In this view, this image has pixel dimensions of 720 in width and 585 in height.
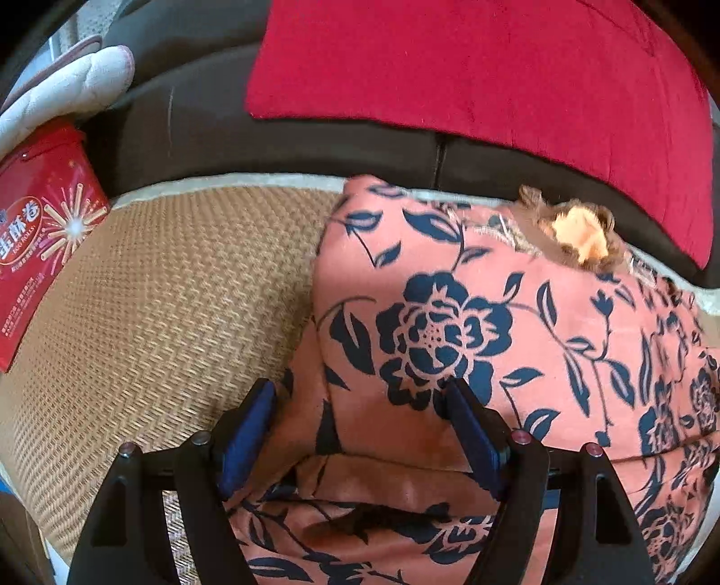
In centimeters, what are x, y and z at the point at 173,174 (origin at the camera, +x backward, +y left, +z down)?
(-20.9, 18.7, -13.6)

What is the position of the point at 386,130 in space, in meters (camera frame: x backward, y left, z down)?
(-0.189, -0.022, -0.143)

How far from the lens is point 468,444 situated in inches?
3.14

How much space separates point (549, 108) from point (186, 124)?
1.081 feet

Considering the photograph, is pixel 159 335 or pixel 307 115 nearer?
pixel 159 335

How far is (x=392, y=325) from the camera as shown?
0.382 feet

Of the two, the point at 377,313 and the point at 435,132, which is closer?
the point at 377,313

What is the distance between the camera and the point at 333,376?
10.7 cm

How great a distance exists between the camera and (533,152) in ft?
0.582

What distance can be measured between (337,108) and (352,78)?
3.0 centimetres

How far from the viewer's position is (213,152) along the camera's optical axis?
19.8 centimetres

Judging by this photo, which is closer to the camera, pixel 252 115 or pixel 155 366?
pixel 155 366

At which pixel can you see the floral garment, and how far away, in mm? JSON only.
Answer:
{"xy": [450, 324], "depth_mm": 117}

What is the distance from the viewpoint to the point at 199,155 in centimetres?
19.9

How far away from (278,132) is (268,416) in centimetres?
21.3

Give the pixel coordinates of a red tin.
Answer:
(38, 234)

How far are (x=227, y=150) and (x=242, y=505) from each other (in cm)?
25.8

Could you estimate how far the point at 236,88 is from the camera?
163 millimetres

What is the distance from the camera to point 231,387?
4.48 inches
